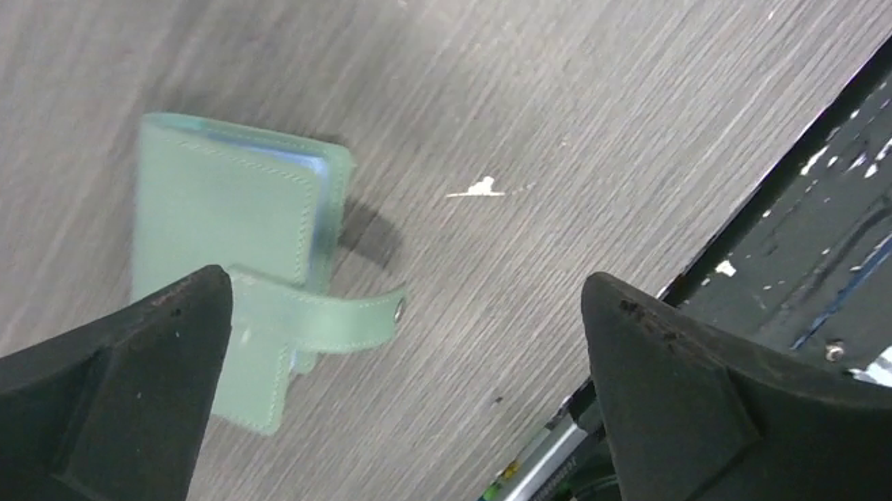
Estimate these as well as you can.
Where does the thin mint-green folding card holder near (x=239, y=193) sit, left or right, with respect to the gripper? Left
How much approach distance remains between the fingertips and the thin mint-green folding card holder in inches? Approx. 2.0 inches
